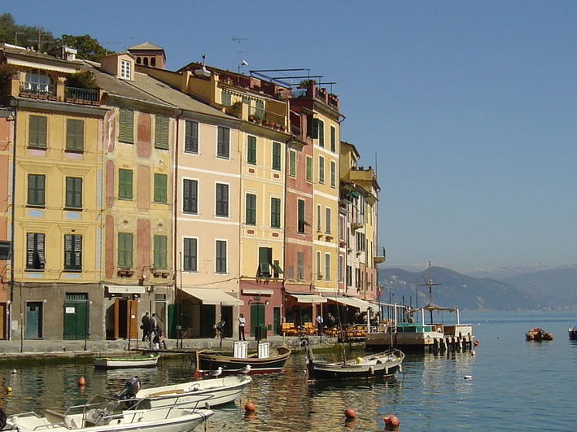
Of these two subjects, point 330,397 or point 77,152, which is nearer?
point 330,397

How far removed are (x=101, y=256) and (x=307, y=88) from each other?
78.1ft

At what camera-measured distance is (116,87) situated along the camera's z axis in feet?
171

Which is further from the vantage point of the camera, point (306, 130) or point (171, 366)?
point (306, 130)

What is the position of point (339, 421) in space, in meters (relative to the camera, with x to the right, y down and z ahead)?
(1.63, 6.54, 28.42)

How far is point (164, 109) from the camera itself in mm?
51988

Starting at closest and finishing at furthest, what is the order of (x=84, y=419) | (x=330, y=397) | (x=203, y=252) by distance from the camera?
(x=84, y=419) < (x=330, y=397) < (x=203, y=252)

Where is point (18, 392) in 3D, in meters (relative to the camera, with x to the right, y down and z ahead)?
(-9.86, 6.44, 32.67)

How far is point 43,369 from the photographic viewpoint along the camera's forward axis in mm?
40316

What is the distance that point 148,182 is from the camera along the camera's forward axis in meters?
51.3

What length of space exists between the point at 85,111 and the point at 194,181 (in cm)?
836

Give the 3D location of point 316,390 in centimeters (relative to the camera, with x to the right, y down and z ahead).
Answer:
(114, 721, 3691)

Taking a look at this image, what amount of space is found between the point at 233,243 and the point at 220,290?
10.6 ft

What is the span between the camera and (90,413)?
22507 mm

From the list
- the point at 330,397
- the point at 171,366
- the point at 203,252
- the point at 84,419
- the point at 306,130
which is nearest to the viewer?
the point at 84,419

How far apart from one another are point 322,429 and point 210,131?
1215 inches

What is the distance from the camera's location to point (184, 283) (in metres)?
52.8

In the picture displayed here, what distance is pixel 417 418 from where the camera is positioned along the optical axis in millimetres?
29965

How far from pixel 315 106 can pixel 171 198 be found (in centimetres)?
1670

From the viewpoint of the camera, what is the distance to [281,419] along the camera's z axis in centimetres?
2861

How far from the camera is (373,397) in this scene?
118 ft

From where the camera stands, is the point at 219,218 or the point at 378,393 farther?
the point at 219,218

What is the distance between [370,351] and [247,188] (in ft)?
45.1
